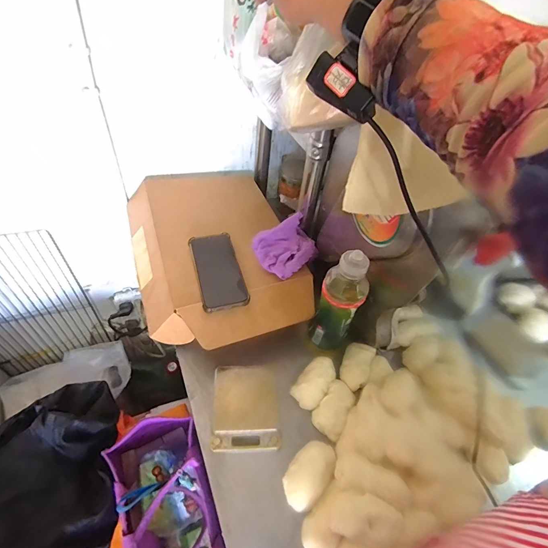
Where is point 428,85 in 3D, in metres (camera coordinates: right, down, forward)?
(0.110, -0.135, 0.231)

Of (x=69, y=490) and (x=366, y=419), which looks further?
(x=69, y=490)

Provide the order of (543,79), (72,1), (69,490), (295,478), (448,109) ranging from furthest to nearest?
(69,490), (72,1), (295,478), (448,109), (543,79)

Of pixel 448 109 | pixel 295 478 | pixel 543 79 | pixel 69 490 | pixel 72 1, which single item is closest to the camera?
pixel 543 79

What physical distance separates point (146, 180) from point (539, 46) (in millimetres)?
712

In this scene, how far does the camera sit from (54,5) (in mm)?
495

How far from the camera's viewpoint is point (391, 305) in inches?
21.90

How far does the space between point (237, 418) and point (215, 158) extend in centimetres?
59.7

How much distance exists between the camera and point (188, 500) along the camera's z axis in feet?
2.154

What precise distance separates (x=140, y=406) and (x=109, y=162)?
3.072 ft

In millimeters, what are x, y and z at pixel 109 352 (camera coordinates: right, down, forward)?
(-441, 211, 872)

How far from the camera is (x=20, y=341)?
0.958m

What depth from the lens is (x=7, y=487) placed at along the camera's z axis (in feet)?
1.768

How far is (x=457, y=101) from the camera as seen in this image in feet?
0.724

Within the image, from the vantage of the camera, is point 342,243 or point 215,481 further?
point 342,243

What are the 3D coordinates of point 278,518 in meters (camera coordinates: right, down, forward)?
(0.006, 0.328, 0.442)

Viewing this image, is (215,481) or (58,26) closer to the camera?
(215,481)

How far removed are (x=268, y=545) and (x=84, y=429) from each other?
0.412m

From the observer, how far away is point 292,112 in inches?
16.30

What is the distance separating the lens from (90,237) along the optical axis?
790 millimetres

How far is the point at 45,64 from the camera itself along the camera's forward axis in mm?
546

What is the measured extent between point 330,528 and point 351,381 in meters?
0.206

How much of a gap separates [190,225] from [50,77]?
0.345m
